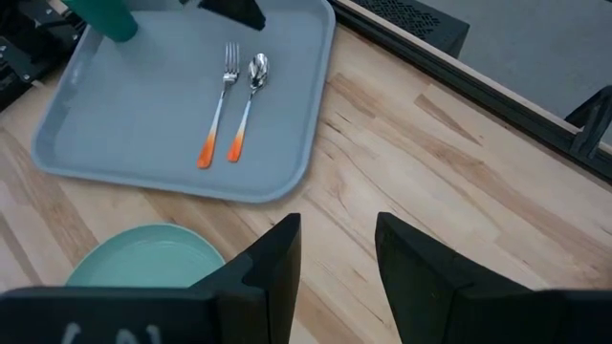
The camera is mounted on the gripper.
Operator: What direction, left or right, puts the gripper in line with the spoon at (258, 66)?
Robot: left
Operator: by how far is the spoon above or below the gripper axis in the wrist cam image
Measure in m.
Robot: 0.043 meters up
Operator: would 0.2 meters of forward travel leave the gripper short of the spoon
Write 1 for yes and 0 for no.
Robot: 1
